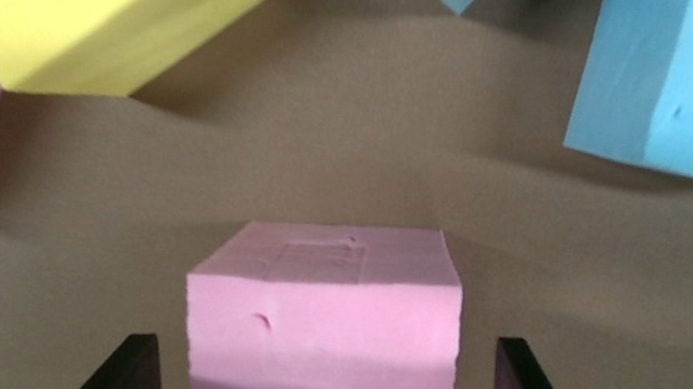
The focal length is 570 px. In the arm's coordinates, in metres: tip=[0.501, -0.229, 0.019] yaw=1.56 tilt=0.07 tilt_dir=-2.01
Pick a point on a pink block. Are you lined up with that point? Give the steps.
Pink block: pixel (325, 360)
Going straight down, the gripper lands at: (327, 369)
Gap right in the picture: about 0.004 m
Gap up in the picture: about 0.017 m
Picture right, in the arm's axes = (cos(yaw), sin(yaw)) = (cos(1.56), sin(1.56)) = (0.011, 1.000)
Picture up, in the arm's axes = (-sin(yaw), cos(yaw)) = (-1.000, 0.011)
Move = gap right * picture right + gap up * picture up = 0.004 * (0.011, 1.000) + 0.017 * (-1.000, 0.011) = (-0.017, 0.004) m
Goal = tip + move = (0.501, -0.229) + (-0.017, 0.004) = (0.484, -0.225) m
Length of the move = sqrt((-0.017)^2 + 0.004^2) = 0.017 m
Lined up (within 0.02 m)? 0.017 < 0.02, so yes
